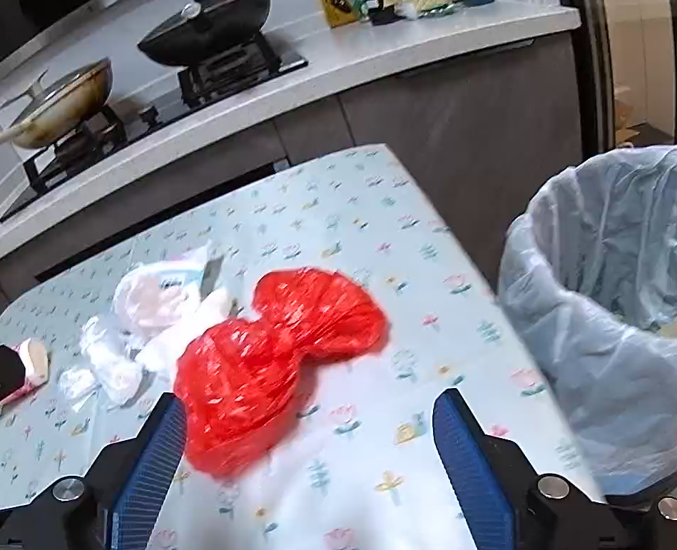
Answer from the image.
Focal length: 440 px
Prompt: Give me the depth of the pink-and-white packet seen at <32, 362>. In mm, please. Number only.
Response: 376

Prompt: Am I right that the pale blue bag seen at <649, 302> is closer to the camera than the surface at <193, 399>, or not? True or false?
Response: False

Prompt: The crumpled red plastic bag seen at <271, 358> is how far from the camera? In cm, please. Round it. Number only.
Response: 26

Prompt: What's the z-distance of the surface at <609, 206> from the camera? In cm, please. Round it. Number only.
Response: 39

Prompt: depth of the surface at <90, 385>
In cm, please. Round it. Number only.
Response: 35

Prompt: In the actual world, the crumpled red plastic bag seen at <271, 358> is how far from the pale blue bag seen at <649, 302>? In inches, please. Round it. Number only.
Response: 17

